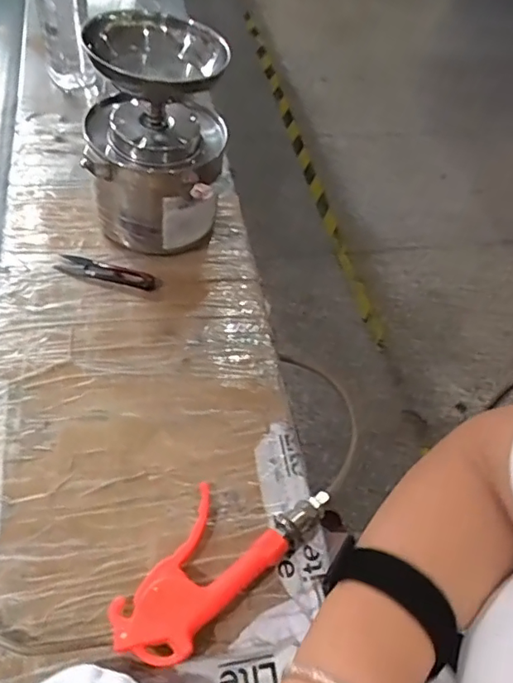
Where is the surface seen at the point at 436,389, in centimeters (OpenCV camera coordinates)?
(49.8, 13.2, 146.0)

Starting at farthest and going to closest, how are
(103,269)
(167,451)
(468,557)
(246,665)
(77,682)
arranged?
(103,269) > (167,451) > (246,665) > (77,682) > (468,557)

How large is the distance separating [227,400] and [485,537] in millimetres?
253

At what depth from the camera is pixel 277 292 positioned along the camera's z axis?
1583mm

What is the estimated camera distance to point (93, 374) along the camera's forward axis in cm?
48.3

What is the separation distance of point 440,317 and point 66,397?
1.413 metres

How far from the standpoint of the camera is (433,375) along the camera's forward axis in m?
1.482

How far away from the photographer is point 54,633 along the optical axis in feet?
1.185

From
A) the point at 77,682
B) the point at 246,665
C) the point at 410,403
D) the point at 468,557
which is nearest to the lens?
the point at 468,557

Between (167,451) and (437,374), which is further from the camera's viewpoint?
(437,374)

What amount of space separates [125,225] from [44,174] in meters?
0.169

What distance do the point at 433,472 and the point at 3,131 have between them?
2.300 feet

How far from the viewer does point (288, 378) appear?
1.343 metres

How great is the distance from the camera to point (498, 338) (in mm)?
1608

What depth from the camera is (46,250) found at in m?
0.567

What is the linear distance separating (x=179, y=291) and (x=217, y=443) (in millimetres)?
179

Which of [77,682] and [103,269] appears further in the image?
[103,269]

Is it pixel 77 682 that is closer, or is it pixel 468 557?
pixel 468 557

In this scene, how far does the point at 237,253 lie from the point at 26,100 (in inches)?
16.15

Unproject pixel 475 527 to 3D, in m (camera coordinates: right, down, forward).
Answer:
(0.122, 0.104, 0.295)

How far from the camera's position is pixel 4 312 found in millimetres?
509

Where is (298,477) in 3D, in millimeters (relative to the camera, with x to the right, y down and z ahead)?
(36, 117, 453)

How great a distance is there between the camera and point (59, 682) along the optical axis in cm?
32.2
